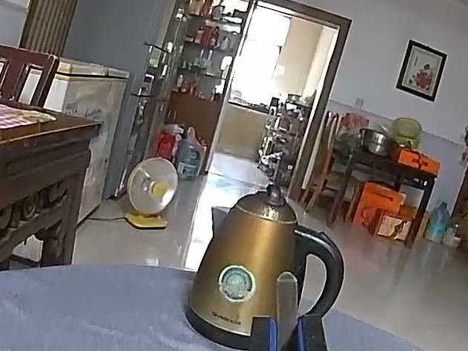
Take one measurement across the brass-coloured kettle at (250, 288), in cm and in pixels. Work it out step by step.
Actual size ≈ 22.2 cm
Endpoints: (203, 335), (310, 229)
Size in pixels = √((310 − 203)² + (335 − 229)²) = 151 px
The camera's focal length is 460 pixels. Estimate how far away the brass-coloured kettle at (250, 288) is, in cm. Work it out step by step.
Distance = focal length × actual size ÷ size in pixels = 460 × 22.2 ÷ 151 = 67.6 cm
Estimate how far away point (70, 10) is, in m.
2.686
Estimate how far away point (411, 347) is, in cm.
80.4
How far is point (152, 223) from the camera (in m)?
2.818
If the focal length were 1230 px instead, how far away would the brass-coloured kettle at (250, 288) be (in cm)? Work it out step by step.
Distance = focal length × actual size ÷ size in pixels = 1230 × 22.2 ÷ 151 = 180.8 cm
